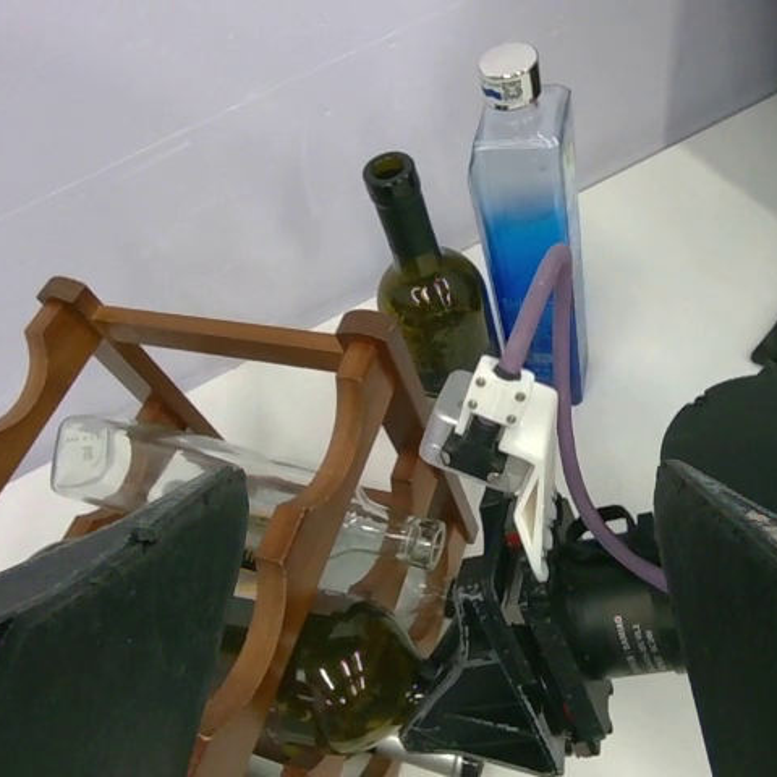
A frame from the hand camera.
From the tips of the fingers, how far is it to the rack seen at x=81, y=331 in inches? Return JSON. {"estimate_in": 14.3}
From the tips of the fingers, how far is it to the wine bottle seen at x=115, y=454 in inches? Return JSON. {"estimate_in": 16.1}
